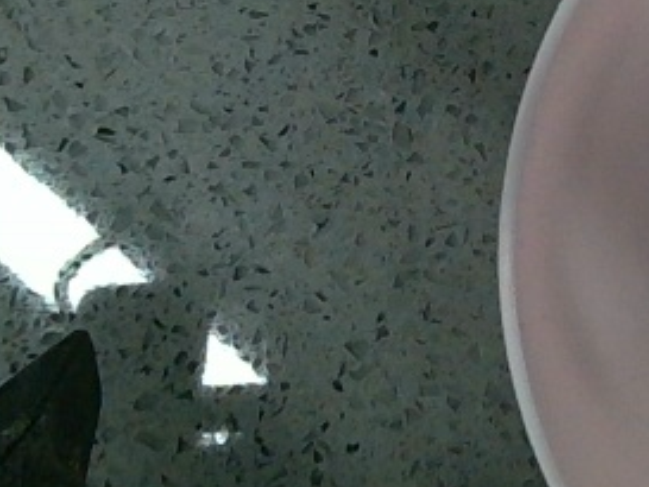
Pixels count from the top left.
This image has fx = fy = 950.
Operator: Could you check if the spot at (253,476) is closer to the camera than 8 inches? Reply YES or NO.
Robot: YES
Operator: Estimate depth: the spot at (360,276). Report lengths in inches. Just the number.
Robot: 5.7
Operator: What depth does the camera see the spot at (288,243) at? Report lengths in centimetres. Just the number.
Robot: 14.4
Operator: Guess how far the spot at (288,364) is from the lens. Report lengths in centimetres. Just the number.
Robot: 14.5
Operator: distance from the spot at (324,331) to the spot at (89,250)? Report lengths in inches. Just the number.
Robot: 1.5
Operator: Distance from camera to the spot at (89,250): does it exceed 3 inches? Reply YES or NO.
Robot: YES
